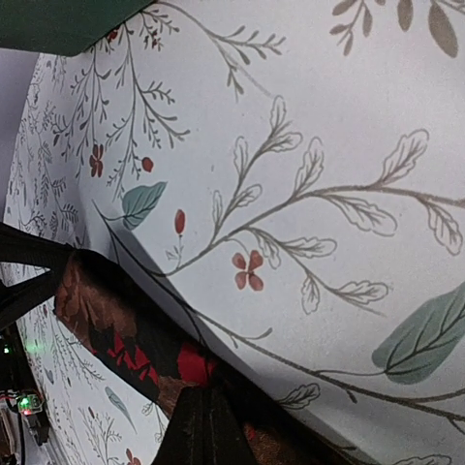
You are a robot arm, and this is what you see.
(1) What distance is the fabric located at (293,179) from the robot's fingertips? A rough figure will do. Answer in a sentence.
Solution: From the fingertips, the distance to the fabric located at (293,179) comes to 7 cm.
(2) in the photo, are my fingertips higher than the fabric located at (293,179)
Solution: No.
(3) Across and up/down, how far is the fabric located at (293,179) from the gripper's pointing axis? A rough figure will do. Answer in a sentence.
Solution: The sideways and vertical offset from the gripper's axis to the fabric located at (293,179) is 2 cm right and 6 cm up.
